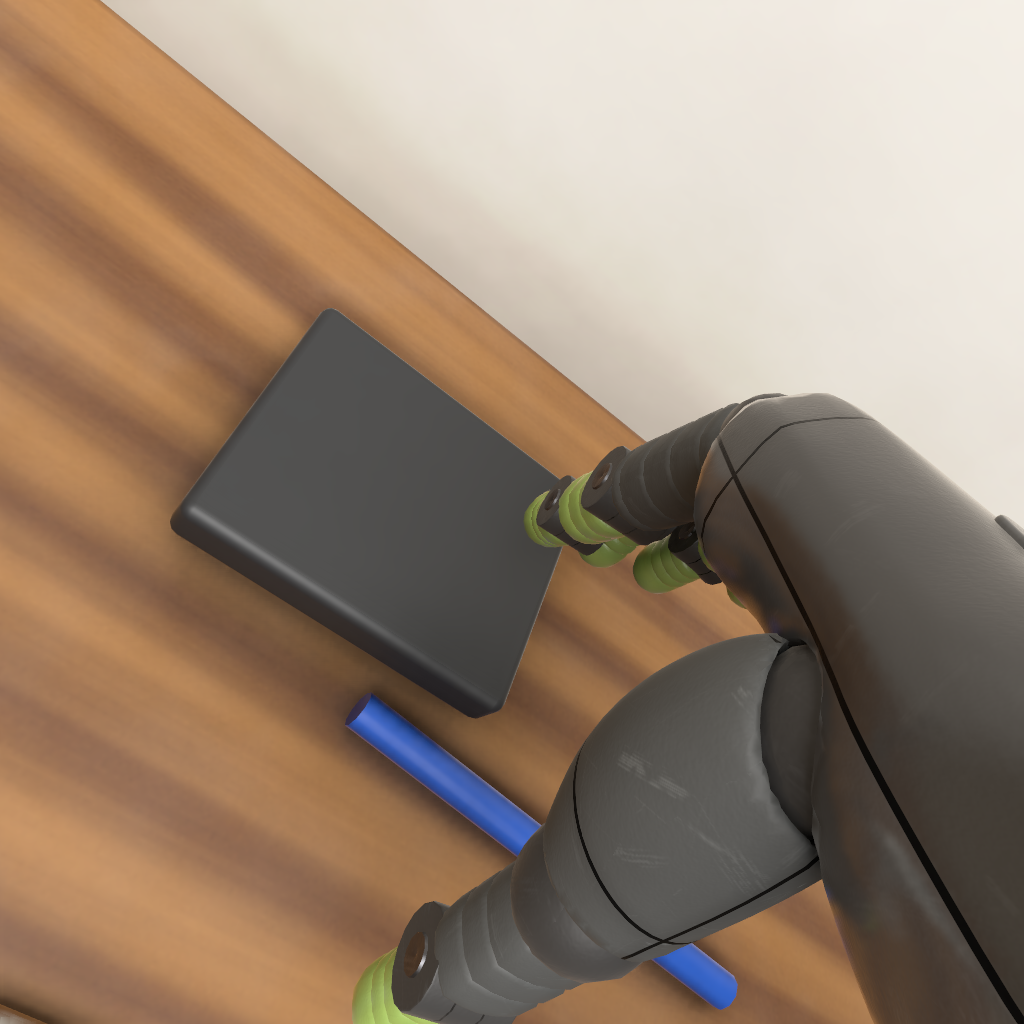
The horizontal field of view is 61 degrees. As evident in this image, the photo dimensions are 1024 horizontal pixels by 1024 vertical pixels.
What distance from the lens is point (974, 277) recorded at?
43.7cm

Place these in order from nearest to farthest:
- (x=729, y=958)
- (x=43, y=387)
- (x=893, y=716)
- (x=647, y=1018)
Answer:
(x=893, y=716) < (x=43, y=387) < (x=647, y=1018) < (x=729, y=958)

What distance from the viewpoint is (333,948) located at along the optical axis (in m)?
0.232

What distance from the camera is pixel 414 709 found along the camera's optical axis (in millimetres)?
271

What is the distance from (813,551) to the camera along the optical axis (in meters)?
0.102

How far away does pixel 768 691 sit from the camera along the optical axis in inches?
3.80

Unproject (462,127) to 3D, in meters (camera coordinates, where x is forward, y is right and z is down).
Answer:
(0.467, -0.027, -0.208)

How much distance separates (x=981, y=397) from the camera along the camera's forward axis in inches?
19.24

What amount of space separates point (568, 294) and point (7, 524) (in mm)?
372

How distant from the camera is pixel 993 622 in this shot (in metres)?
0.081

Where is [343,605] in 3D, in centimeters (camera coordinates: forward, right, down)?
(24.1, -4.7, 2.6)

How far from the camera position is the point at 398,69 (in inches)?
17.84

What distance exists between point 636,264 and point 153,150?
28.2 cm

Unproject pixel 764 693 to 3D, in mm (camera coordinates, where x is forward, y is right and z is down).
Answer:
(97, 28, 20)

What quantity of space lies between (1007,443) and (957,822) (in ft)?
1.669

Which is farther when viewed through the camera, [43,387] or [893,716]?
[43,387]

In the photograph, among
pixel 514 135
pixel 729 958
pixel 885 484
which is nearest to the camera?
pixel 885 484

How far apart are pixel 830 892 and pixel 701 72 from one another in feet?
1.334

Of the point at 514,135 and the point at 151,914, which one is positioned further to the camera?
the point at 514,135

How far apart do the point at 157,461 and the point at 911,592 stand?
221mm

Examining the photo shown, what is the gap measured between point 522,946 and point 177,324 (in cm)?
22.2

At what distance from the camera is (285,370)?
0.258m

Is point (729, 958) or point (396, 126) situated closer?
point (729, 958)
